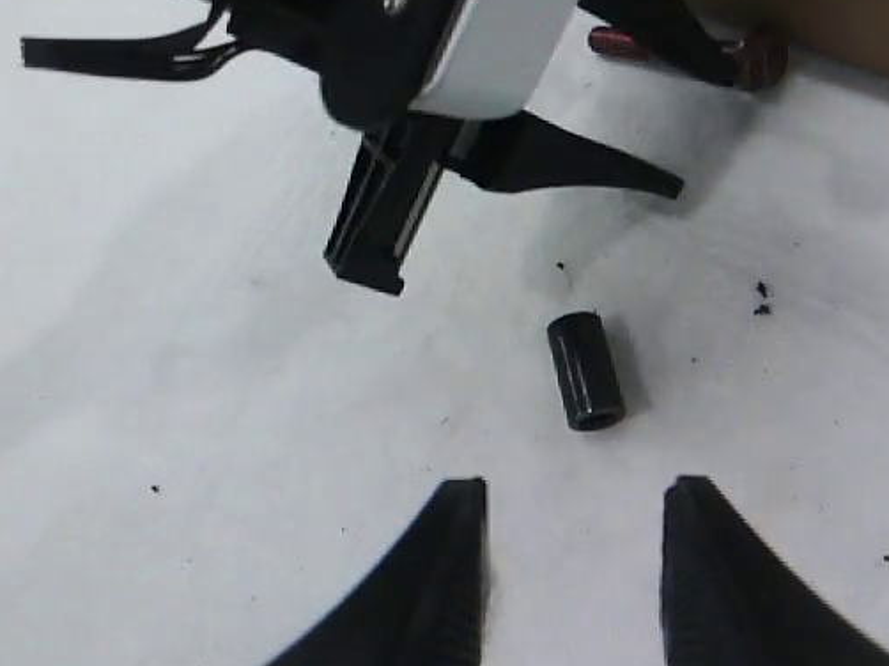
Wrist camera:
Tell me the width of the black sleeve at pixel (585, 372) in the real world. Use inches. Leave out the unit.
0.7

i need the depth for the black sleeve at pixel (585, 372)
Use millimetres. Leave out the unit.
265

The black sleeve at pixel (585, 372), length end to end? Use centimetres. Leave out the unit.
3.8

